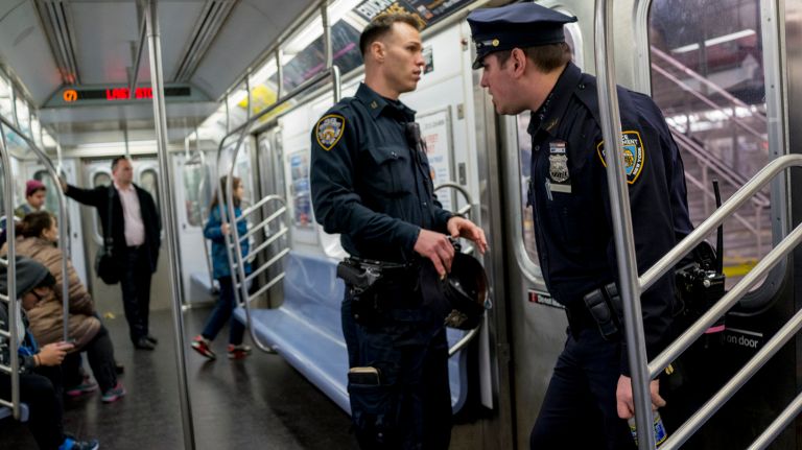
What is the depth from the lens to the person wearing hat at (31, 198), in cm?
648.4
